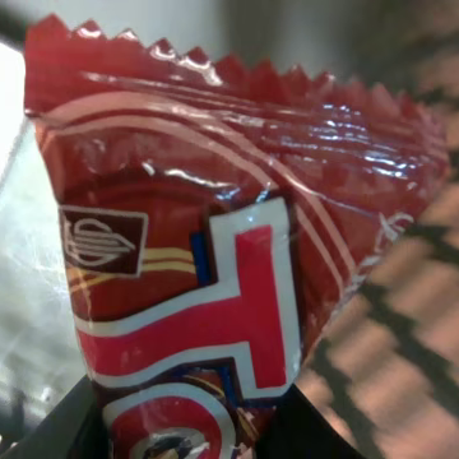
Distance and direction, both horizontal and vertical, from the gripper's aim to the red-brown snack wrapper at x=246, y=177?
right by 0.9 cm, up by 5.3 cm
